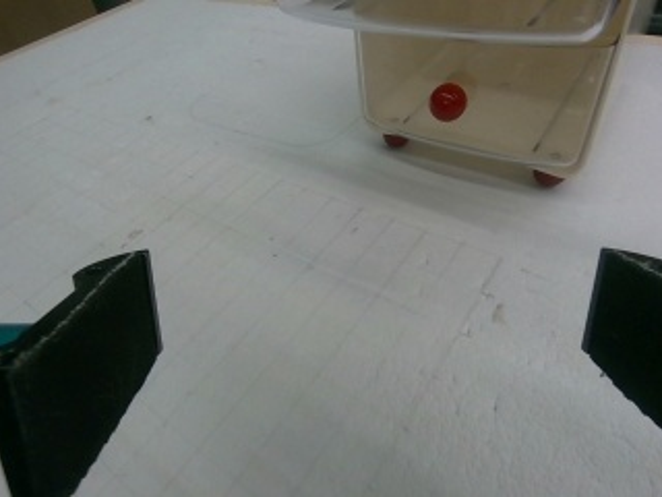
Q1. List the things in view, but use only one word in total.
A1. Drawers

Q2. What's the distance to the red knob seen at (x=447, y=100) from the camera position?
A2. approximately 206 mm

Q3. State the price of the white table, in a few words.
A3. Can't tell from the photo.

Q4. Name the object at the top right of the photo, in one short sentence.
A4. It is a small set of drawers with clear fronts.

